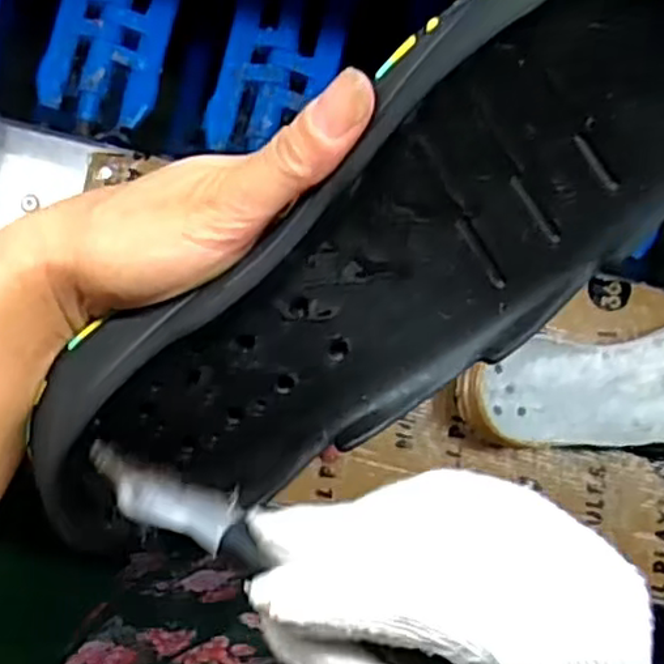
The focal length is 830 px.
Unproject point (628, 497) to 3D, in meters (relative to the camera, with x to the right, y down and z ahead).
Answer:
(0.227, 0.129, 0.655)

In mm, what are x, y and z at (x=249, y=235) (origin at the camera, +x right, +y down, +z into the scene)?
(-25, -28, 250)

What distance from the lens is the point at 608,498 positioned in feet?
2.149

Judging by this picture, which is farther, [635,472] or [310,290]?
[635,472]

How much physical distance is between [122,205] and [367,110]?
0.079 meters

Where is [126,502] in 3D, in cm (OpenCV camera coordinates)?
(-6.6, 5.4, 25.7)

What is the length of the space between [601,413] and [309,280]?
0.424m

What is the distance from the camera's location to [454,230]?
275 millimetres

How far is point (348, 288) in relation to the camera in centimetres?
27.5

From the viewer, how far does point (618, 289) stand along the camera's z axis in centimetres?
66.8

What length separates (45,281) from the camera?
25.7cm

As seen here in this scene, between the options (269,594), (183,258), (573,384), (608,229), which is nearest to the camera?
(269,594)

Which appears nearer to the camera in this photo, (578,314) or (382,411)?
(382,411)

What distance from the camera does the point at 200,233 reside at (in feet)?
0.814

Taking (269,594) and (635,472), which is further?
(635,472)

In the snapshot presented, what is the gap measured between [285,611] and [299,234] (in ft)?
0.354

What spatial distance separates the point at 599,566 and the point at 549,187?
11.7cm

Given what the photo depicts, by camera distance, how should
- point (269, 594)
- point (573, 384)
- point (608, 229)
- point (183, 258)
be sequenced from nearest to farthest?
point (269, 594), point (183, 258), point (608, 229), point (573, 384)

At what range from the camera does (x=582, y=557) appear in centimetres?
24.3

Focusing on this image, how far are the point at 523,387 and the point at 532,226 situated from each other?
0.361 meters

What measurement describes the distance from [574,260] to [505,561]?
0.335 ft

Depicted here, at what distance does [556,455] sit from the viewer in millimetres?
654

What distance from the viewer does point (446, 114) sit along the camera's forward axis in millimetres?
246
